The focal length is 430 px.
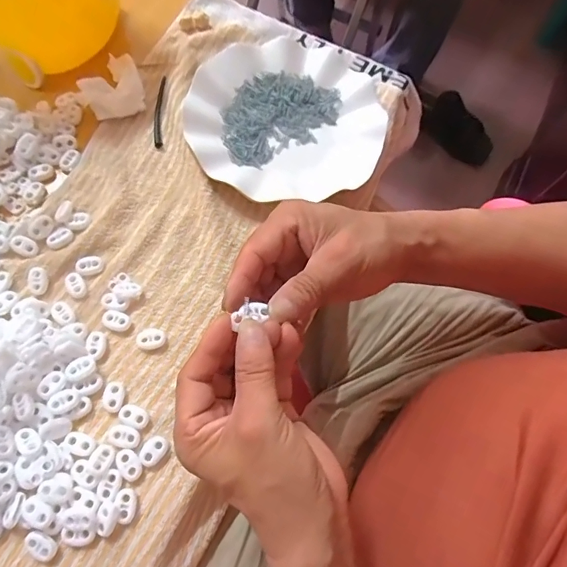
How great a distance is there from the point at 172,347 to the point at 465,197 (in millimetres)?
1006

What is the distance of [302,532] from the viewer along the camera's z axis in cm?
21.2

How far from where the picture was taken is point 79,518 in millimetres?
268

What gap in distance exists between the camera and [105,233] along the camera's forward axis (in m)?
0.36

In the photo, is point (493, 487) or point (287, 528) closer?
point (287, 528)

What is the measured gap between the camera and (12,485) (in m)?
0.27

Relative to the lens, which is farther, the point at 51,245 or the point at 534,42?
the point at 534,42

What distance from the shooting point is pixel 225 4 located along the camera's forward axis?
0.49m

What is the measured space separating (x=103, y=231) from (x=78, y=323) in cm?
8.3

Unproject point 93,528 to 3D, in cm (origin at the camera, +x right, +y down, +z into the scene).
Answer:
(-12.8, 16.4, 27.0)

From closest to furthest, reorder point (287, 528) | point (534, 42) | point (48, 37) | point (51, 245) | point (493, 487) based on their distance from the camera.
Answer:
point (287, 528) < point (493, 487) < point (51, 245) < point (48, 37) < point (534, 42)

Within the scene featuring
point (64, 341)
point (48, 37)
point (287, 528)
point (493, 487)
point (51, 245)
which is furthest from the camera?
point (48, 37)

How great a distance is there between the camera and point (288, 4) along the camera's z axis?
1.04m

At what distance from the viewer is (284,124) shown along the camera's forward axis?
0.43m

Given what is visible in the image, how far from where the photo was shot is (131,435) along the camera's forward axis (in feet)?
0.98

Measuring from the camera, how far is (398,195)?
3.636 ft

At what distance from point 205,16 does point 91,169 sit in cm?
21.7

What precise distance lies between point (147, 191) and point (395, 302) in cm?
25.3

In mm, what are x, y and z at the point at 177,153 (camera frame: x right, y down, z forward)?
(-100, -120, 403)

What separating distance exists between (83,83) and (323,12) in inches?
33.96

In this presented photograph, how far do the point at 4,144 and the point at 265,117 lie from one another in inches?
9.41

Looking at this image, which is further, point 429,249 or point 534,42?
point 534,42

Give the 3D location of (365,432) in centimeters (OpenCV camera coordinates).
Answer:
(6.8, 12.6, 36.5)
